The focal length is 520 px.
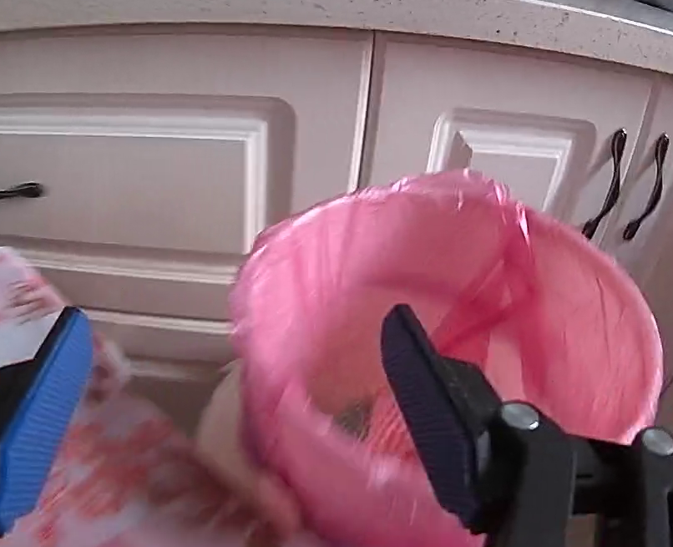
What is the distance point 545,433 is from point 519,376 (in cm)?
30.8

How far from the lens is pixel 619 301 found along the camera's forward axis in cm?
28.4

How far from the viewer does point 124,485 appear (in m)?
0.228

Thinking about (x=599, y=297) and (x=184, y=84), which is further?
(x=184, y=84)

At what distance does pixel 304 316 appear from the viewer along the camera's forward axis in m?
0.353

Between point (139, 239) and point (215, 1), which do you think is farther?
point (139, 239)

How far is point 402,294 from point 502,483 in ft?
1.053

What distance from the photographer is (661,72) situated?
15.79 inches

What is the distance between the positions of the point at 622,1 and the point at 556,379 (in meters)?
0.525

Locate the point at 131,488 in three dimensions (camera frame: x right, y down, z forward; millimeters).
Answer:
(-95, 112, 227)

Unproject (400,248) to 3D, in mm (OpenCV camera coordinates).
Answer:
(46, -17, 370)

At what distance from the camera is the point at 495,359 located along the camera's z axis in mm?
384

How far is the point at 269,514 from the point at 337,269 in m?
0.179

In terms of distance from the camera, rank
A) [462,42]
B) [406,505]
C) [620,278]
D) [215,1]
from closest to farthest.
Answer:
[406,505] < [620,278] < [215,1] < [462,42]

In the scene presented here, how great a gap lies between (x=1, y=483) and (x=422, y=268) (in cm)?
34.1

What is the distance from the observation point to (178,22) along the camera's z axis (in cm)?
34.5

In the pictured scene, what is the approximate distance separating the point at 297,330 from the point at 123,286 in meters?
0.265

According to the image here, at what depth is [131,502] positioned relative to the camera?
0.222 m

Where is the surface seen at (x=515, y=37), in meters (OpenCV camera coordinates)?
(0.146, -0.173, 0.353)

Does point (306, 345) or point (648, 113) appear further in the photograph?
point (648, 113)

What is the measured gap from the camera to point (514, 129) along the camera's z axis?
1.443ft

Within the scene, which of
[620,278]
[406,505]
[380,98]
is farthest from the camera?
[380,98]

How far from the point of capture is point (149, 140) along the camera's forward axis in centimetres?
41.5
